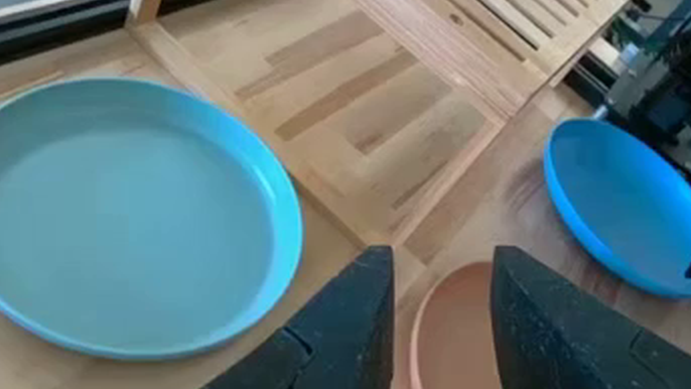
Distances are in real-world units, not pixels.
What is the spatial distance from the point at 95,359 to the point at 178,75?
21.7cm

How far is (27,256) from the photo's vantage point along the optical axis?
0.342 metres

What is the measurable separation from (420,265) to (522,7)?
0.186m

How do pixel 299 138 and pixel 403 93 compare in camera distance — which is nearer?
pixel 299 138

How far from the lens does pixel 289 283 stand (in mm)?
401

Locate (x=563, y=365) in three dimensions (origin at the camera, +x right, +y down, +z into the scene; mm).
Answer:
(25, 20, 75)

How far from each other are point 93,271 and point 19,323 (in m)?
0.051

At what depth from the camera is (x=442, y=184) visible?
1.253 ft

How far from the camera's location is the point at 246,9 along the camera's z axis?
55.7 centimetres

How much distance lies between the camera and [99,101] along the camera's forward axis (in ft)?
1.356

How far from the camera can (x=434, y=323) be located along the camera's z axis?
41.7 cm

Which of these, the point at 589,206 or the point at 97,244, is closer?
the point at 97,244

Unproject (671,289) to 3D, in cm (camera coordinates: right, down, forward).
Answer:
(27.3, 7.9, 52.8)

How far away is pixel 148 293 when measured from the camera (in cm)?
35.7

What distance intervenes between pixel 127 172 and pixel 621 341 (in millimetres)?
368

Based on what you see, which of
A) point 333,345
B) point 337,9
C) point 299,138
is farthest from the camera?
point 337,9

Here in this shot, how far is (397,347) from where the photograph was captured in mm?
405

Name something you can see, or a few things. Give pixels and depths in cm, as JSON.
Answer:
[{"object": "plate", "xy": [627, 198], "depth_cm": 62.6}]
